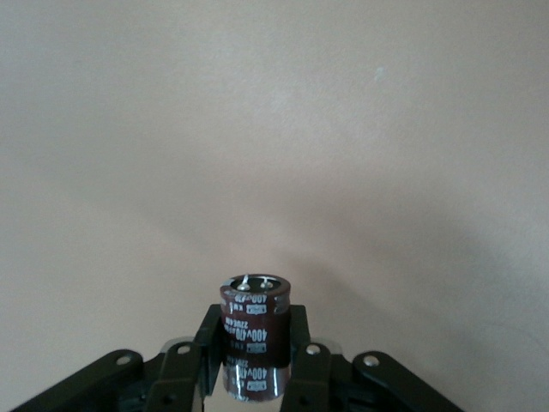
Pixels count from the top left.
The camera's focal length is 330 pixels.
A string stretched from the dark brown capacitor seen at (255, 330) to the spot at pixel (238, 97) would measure 166 mm.
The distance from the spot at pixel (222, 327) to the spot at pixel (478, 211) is 176 mm.
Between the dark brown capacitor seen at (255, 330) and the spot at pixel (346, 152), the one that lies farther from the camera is the spot at pixel (346, 152).
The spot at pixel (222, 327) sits 141 mm from the camera.
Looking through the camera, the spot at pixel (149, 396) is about 87 mm away.
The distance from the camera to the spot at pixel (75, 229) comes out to 277 mm.
